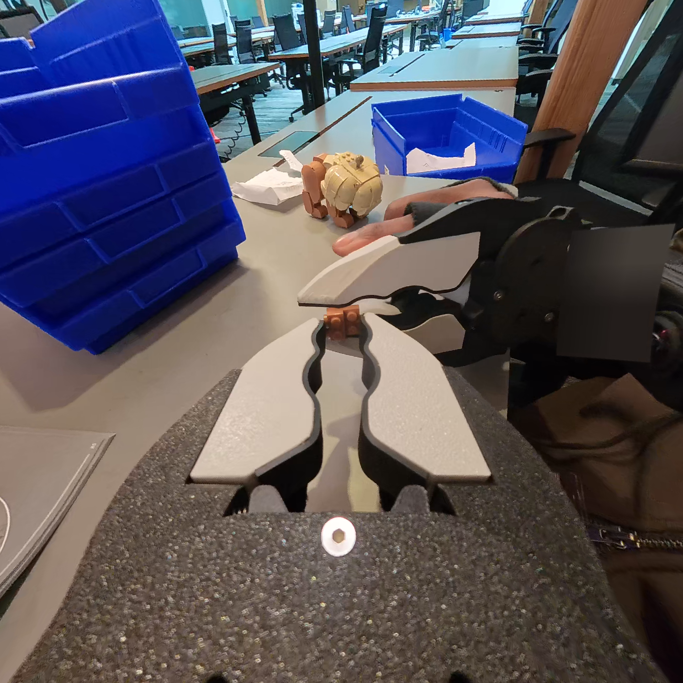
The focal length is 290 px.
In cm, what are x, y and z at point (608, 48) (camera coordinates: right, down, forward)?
(93.8, -103.0, 100.7)

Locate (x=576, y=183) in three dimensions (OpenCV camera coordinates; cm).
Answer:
(100.5, -67.5, 122.4)

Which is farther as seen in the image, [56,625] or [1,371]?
[1,371]

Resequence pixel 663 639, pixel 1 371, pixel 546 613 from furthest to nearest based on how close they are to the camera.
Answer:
pixel 1 371 > pixel 663 639 > pixel 546 613

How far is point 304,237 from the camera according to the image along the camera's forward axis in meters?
0.39

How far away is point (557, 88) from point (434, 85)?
0.49 m

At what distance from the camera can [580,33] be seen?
1.00 m

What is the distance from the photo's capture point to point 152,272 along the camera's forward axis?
269 mm

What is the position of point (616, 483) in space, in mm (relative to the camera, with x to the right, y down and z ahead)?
(174, 90, 181)

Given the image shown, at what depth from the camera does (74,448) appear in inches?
8.32

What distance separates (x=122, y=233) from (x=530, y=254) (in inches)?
11.53

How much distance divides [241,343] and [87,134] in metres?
0.18

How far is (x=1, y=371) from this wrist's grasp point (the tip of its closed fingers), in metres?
0.34

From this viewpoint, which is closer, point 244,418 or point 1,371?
point 244,418

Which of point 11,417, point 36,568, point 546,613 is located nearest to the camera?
point 546,613

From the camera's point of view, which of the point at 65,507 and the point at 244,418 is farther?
the point at 65,507

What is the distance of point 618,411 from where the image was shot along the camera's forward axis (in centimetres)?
21.7

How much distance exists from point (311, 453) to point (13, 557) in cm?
22.6

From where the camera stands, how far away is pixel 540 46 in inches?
112.89

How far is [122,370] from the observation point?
10.23 inches

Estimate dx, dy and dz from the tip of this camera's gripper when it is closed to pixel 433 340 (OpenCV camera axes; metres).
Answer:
(0.053, 0.009, 0.019)

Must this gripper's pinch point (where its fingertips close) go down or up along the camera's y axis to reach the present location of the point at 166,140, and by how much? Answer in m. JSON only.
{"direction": "up", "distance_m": 0.160}

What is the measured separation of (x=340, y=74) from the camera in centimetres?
363.1

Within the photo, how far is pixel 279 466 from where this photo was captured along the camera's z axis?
0.216 ft

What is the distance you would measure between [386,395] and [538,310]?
0.13 m

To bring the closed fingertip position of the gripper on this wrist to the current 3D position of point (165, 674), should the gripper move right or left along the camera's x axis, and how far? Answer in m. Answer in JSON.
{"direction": "left", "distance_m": 0.022}

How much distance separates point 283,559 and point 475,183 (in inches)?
8.48
